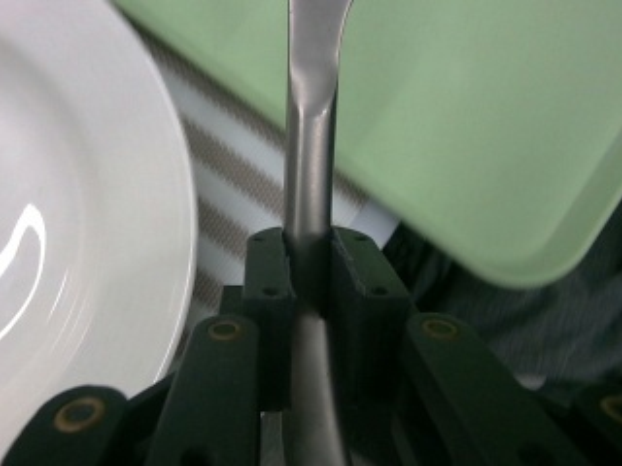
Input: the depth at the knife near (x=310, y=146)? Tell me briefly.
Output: It's 0.089 metres away.
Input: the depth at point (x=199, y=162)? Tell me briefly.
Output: It's 0.163 metres away.
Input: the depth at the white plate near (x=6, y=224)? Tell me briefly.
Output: It's 0.144 metres away.
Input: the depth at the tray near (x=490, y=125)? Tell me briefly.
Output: It's 0.184 metres away.
